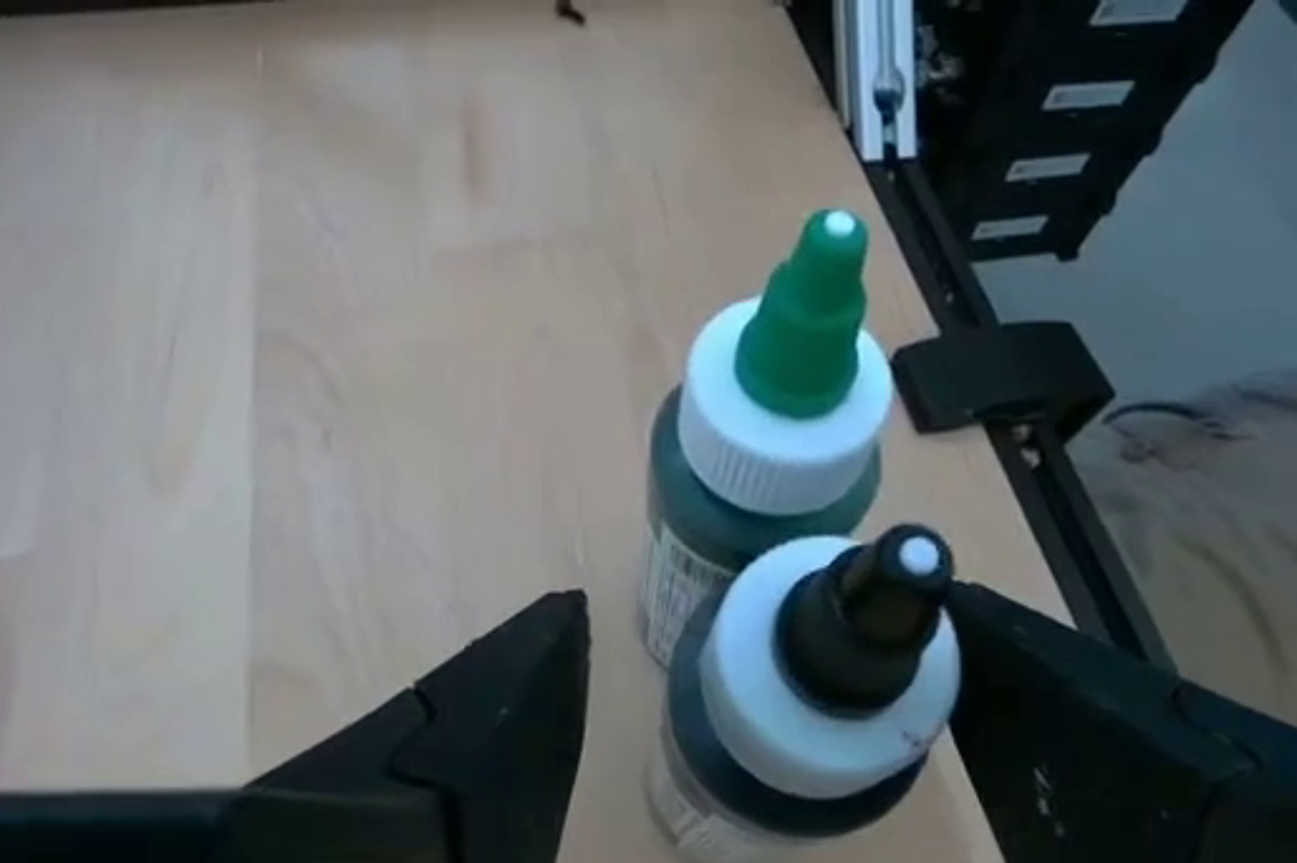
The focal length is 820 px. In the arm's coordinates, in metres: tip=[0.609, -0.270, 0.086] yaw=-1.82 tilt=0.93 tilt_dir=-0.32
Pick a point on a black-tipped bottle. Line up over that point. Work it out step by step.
Black-tipped bottle: at (813, 682)
Going straight down, the gripper lands at: (755, 605)
Offset right in the picture ≈ 0.000 m
Offset up in the picture ≈ -0.019 m
Picture right, in the arm's axes = (cos(yaw), sin(yaw)) = (cos(-1.82), sin(-1.82)) = (-0.247, -0.969)
Picture up, in the arm's axes = (-sin(yaw), cos(yaw)) = (0.969, -0.247)
Move = offset right · picture right + offset up · picture up = 0.000 · (-0.247, -0.969) + (-0.019) · (0.969, -0.247) = (-0.018, 0.005) m
New position = tip + move = (0.609, -0.270) + (-0.018, 0.005) = (0.591, -0.265) m
Length of the move = √((-0.018)² + 0.005²) = 0.019 m
Already lined up (within 0.02 m)? 0.019 < 0.02, so yes
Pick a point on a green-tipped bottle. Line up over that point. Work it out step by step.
Green-tipped bottle: at (773, 468)
Going straight down, the gripper lands at: (755, 605)
Offset right in the picture ≈ -0.001 m
Offset up in the picture ≈ 0.009 m
Picture right, in the arm's axes = (cos(yaw), sin(yaw)) = (cos(-1.82), sin(-1.82)) = (-0.247, -0.969)
Picture up, in the arm's axes = (-sin(yaw), cos(yaw)) = (0.969, -0.247)
Move = offset right · picture right + offset up · picture up = -0.001 · (-0.247, -0.969) + 0.009 · (0.969, -0.247) = (0.009, -0.001) m
New position = tip + move = (0.609, -0.270) + (0.009, -0.001) = (0.618, -0.271) m
Length of the move = √(0.009² + (-0.001)²) = 0.009 m
Already lined up (within 0.02 m)? 0.009 < 0.02, so yes
